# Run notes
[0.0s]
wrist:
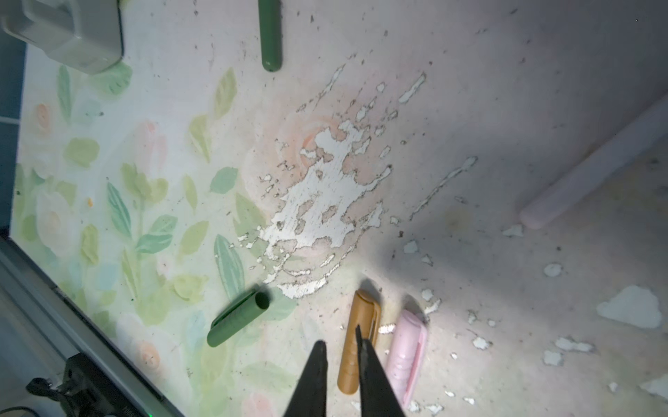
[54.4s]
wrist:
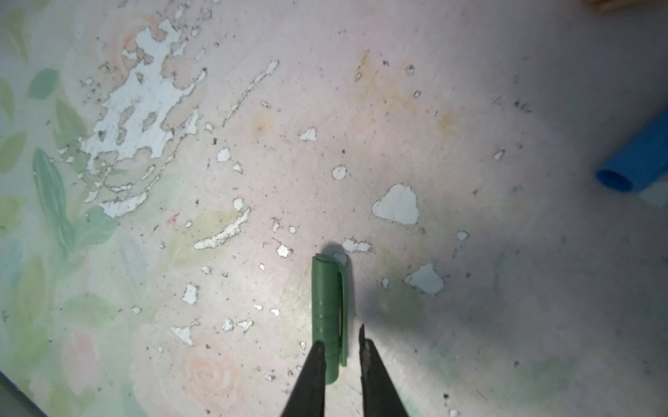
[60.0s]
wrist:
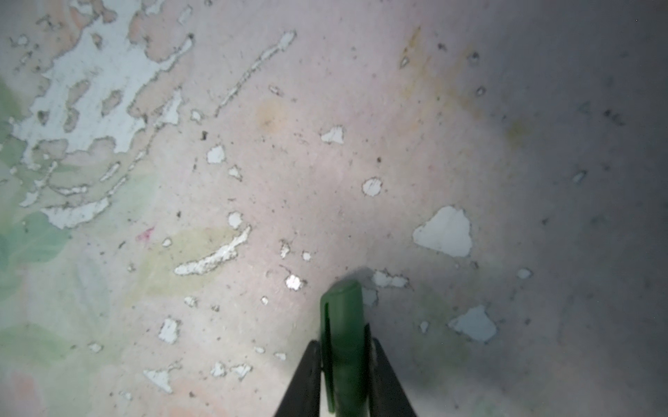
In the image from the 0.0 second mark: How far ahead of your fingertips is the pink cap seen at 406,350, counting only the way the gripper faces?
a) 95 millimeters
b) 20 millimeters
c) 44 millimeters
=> b
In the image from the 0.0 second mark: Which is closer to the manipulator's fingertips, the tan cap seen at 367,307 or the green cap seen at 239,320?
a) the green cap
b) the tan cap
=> b
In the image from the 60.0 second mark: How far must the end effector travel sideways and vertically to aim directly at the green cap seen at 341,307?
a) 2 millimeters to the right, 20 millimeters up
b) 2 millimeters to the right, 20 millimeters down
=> a
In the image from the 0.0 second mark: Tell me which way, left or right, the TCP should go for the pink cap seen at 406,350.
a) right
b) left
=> a
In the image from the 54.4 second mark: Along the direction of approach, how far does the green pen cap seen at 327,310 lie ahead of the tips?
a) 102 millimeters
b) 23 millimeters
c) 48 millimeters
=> b
